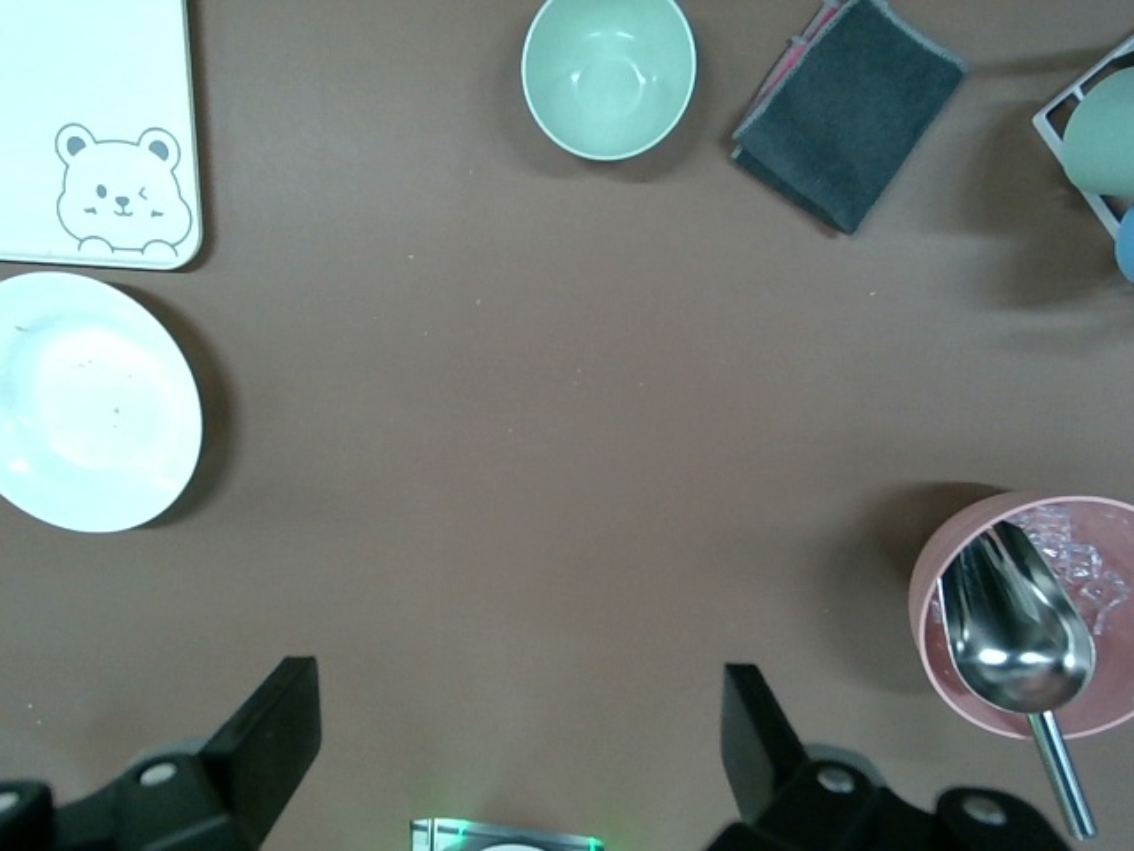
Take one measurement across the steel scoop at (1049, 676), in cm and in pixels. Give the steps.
Actual size ~ 7.9 cm
Endpoints: (1001, 707), (1092, 649)
Size in the image = sqrt((1092 - 1001)**2 + (707 - 649)**2) = 108 px
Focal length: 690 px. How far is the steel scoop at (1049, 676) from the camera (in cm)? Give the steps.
Depth = focal length * actual size / size in the image = 690 * 7.9 / 108 = 50.5 cm
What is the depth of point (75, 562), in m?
0.65
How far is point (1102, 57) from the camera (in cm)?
49.5
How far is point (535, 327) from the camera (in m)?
0.57
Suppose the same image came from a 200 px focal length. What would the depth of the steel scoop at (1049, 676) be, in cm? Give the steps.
Depth = focal length * actual size / size in the image = 200 * 7.9 / 108 = 14.6 cm
